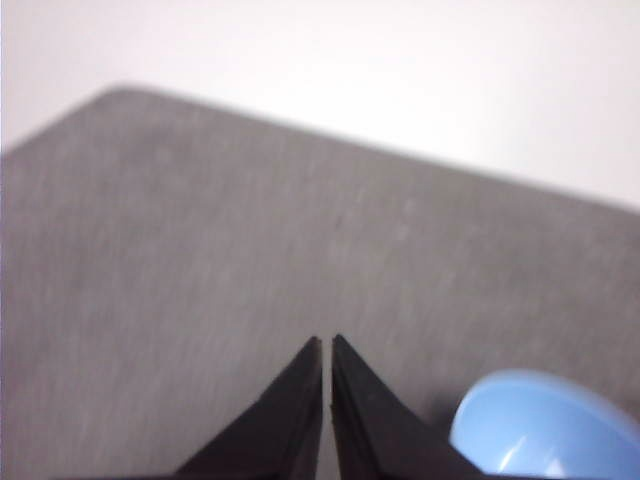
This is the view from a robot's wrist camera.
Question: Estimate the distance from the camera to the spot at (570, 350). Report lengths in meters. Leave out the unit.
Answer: 0.412

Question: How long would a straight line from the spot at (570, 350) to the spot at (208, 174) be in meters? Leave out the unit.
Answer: 0.415

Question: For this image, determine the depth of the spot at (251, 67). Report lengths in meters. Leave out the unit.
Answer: 0.687

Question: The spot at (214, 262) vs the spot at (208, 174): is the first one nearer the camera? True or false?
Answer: True

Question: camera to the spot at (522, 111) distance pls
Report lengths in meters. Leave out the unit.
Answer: 0.716

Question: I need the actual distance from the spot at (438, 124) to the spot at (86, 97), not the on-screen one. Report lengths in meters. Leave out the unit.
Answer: 0.555

